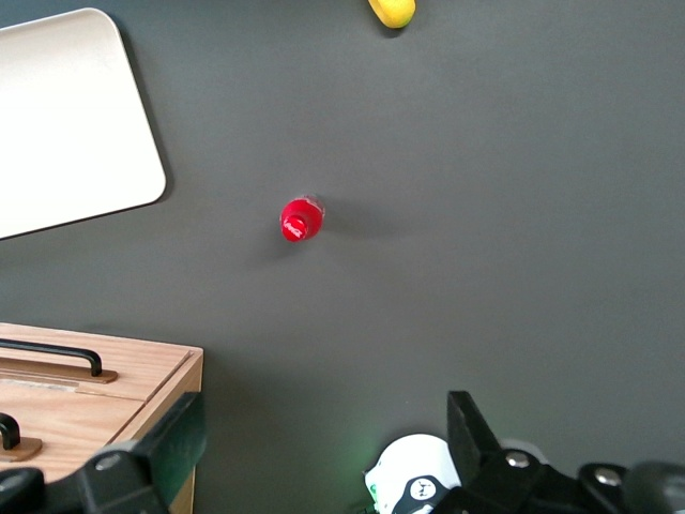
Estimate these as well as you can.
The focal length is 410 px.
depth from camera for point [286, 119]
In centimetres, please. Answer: About 58.9 cm from the camera.
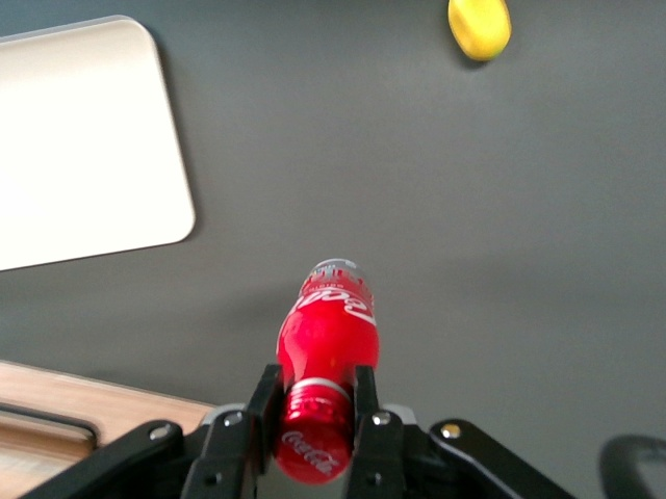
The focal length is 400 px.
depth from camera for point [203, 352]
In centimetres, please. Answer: About 54.8 cm from the camera.
